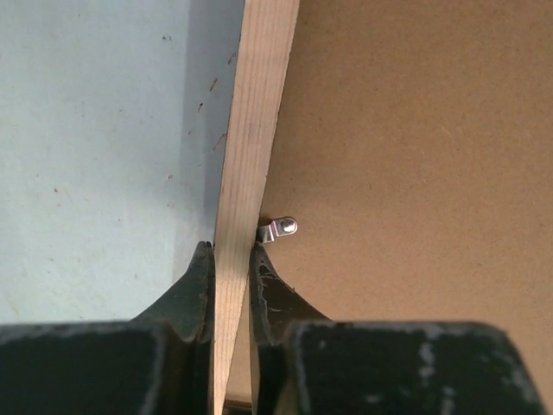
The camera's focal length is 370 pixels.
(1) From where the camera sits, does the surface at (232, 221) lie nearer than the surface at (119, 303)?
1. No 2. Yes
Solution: 2.
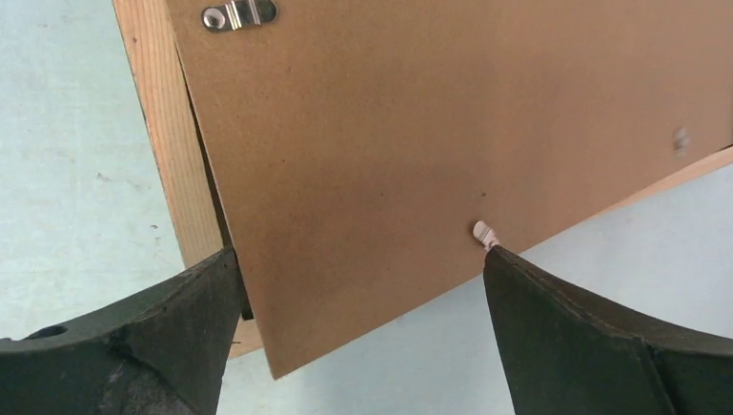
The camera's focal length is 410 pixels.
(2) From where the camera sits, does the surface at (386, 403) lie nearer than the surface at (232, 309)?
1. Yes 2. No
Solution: 2.
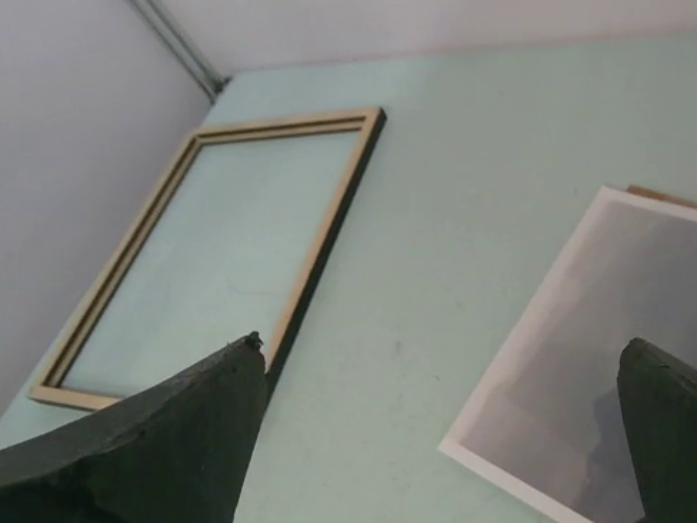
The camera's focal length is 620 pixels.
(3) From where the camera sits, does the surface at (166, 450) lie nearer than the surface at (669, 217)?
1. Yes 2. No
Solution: 1.
